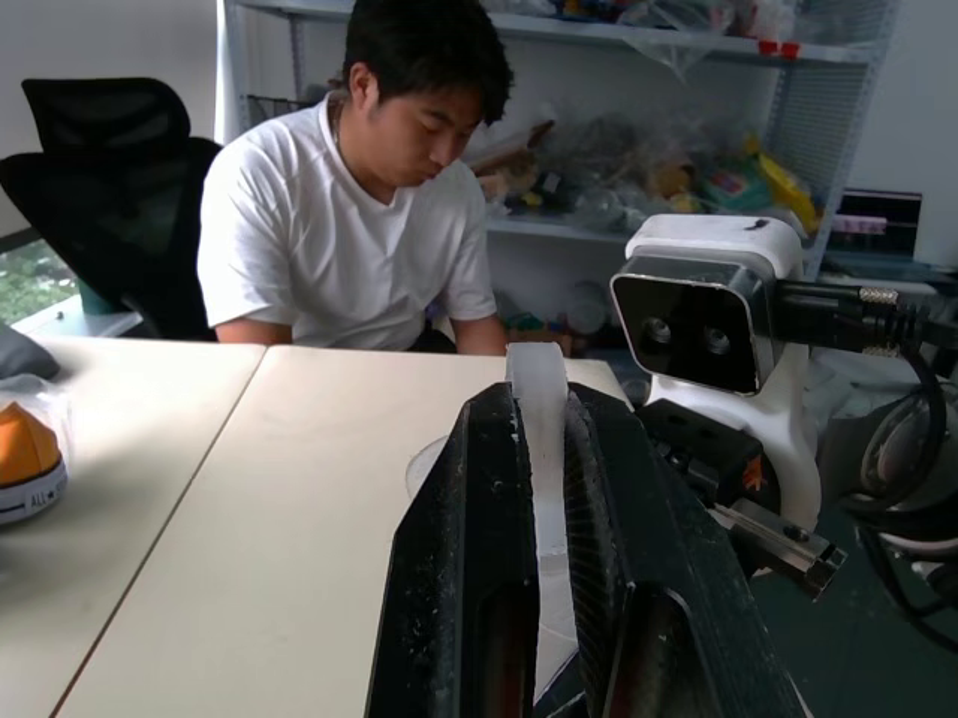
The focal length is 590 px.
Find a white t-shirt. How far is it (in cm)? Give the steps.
Position in the image: (352, 225)
Endpoints: (202, 220), (484, 230)
Apparent size = sqrt((484 - 202)**2 + (230 - 220)**2) = 282 px
Actual size ~ 44.1 cm
Depth = focal length * actual size / apparent size = 590 * 44.1 / 282 = 92.3 cm
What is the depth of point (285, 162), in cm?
80.5
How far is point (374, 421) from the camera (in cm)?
53.7
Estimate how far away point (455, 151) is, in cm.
81.6
